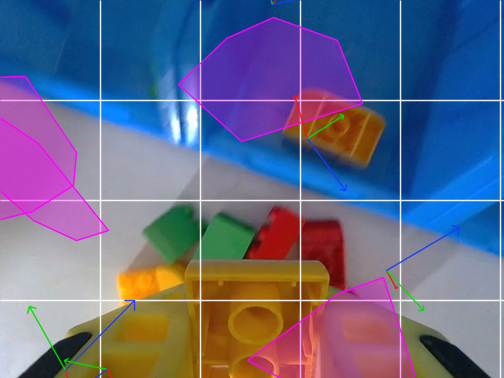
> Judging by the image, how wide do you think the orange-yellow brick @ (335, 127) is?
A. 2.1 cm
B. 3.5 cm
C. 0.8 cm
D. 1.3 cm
B
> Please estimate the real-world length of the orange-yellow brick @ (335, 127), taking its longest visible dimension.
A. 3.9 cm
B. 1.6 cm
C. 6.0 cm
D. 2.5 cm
C
